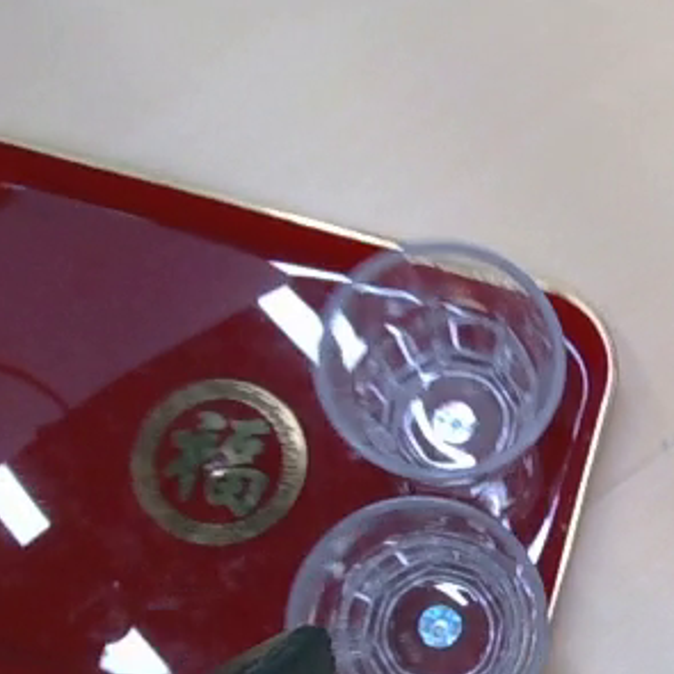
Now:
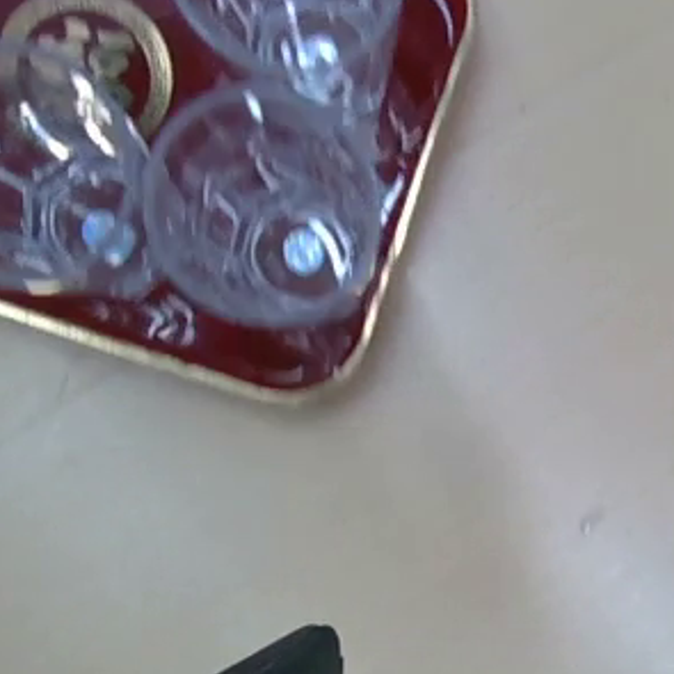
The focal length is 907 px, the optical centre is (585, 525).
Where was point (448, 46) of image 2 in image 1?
[592, 406]
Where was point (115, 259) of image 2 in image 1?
hidden
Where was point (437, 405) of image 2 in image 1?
out of view
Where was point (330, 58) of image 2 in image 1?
[466, 423]
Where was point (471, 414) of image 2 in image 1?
out of view
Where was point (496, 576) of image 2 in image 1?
out of view
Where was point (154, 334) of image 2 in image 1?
out of view
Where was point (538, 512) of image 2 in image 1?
out of view
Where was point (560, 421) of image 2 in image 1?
out of view
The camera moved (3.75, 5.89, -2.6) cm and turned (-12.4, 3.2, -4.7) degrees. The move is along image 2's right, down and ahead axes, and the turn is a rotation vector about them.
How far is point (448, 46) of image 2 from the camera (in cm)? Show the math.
In image 1: (592, 406)
Lens distortion: small
Corrected for the turn = (592, 406) rotated by (12.4, -3.2, 4.7) degrees = (559, 196)
Disparity in y = 196 - 46 = 150 px
Pixels from centre = 196 - 525 = -329 px
Depth = (focal length * move down - pixels from centre * move ahead) / disparity = (907 * 5.89 - (-329) * (-2.6)) / 150 = (5342.23 - 855.4) / 150 = 4486.83 / 150 = 29.9 cm
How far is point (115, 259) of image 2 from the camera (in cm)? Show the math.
In image 1: hidden, so can't triangulate
Estimated depth ≈ 29.8 cm
